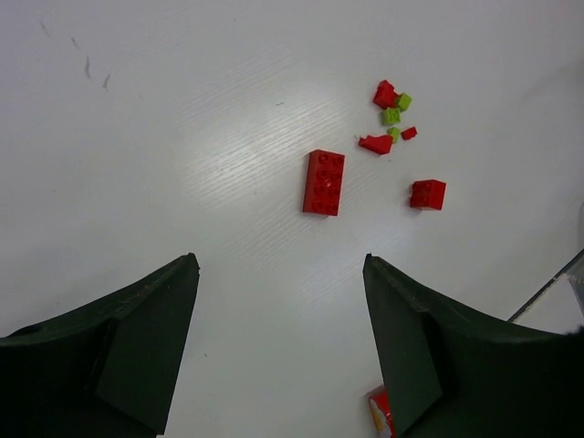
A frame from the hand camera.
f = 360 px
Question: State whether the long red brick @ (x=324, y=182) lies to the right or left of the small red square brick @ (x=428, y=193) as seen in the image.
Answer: left

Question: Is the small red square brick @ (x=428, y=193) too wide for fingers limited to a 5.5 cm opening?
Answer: no

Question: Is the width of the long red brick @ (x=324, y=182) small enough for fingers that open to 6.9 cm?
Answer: yes

